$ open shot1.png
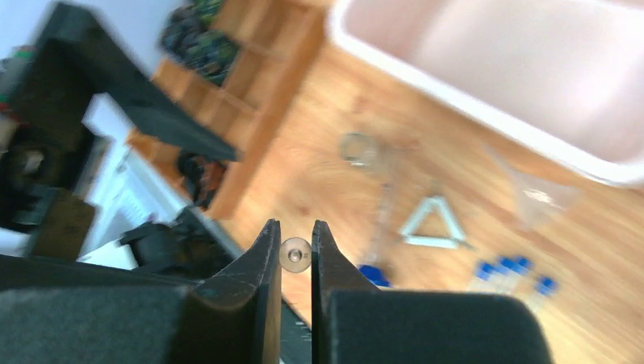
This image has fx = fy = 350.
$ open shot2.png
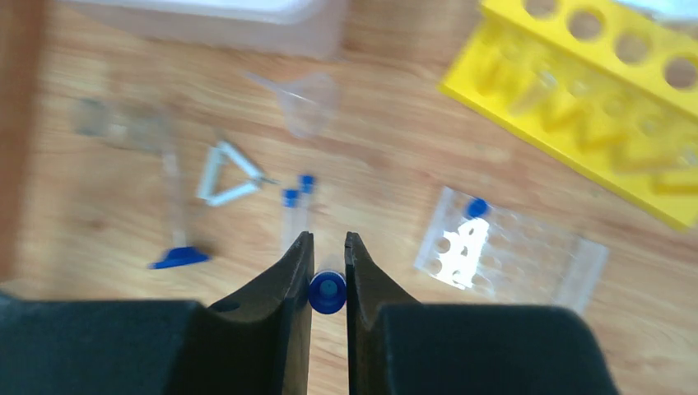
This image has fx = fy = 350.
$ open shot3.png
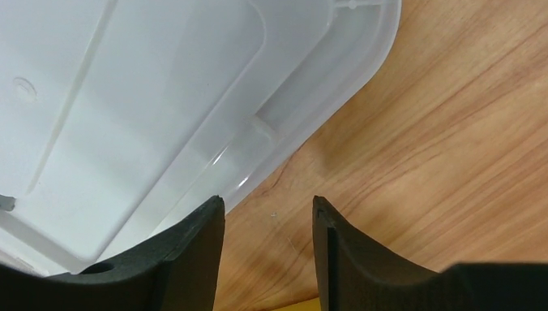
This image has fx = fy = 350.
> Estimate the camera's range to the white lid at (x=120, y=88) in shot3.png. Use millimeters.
156 millimetres
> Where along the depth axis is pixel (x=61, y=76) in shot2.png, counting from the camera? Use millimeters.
420 millimetres
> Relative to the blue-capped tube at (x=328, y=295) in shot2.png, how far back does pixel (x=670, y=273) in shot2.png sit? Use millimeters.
176 millimetres
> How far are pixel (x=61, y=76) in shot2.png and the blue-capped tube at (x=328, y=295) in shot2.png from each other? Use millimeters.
485 millimetres
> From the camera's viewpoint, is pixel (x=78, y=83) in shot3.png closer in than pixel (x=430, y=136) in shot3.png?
no
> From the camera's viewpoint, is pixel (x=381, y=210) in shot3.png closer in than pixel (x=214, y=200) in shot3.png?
no
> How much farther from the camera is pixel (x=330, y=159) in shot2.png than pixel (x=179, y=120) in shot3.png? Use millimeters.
195 millimetres
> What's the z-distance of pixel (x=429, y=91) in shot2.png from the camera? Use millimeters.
334 millimetres
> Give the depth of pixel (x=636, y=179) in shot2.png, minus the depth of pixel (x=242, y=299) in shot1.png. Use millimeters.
220 millimetres
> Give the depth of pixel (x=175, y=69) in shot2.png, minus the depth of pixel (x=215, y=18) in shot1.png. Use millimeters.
-169 millimetres
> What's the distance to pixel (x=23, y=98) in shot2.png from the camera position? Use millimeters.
409 millimetres
